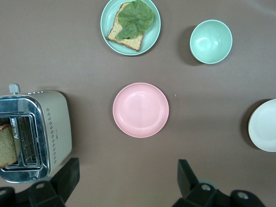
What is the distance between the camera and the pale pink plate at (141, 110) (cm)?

61.5 cm.

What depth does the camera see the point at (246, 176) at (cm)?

65.1 cm.

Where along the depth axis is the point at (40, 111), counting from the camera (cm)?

44.4 cm.

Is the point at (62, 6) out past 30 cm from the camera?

Yes.

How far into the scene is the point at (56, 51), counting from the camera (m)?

0.586 m.

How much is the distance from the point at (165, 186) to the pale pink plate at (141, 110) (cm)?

32.3 cm.

